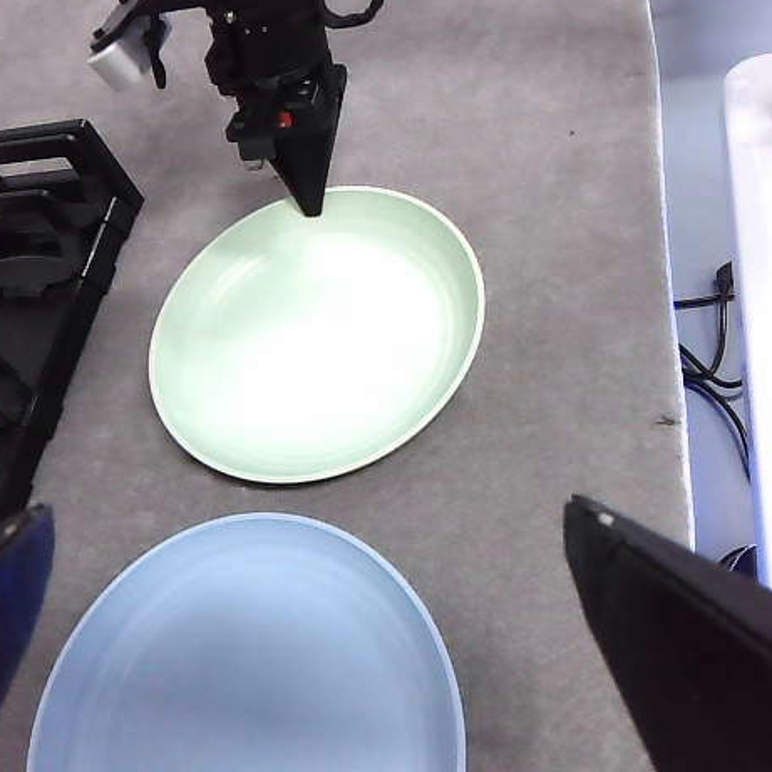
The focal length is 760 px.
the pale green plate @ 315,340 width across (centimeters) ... 20.1
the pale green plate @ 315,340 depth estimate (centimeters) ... 45.1
